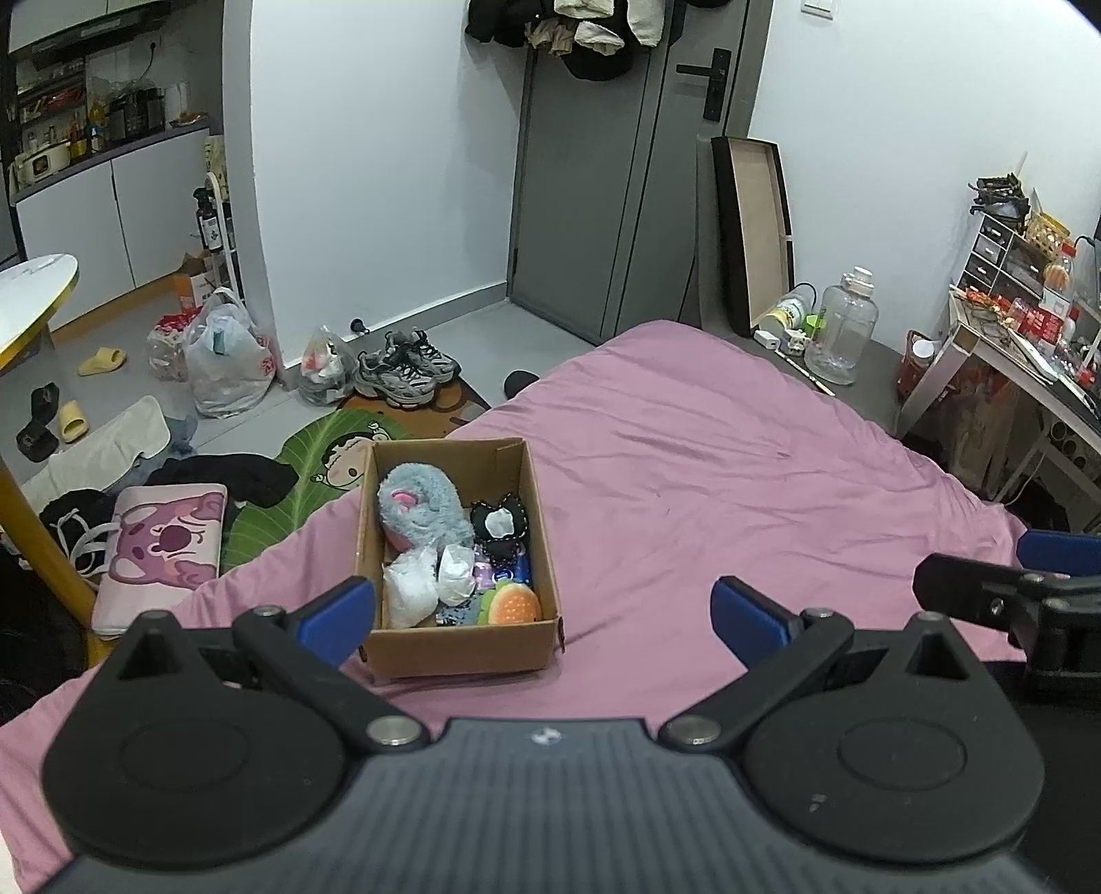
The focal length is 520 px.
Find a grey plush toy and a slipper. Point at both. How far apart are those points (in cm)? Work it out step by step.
Grey plush toy: pixel (418, 498), depth ~ 46.4 cm
Slipper: pixel (109, 358), depth ~ 135.1 cm
Offset in the image plane ~ 154.2 cm
Depth offset = 135.1 - 46.4 = 88.7 cm
Total distance = sqrt(offset in the image plane**2 + depth offset**2) = sqrt(154.2**2 + 88.7**2) = 177.9 cm
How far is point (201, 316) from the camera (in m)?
1.190
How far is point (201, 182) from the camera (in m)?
1.668
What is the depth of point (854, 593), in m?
0.477
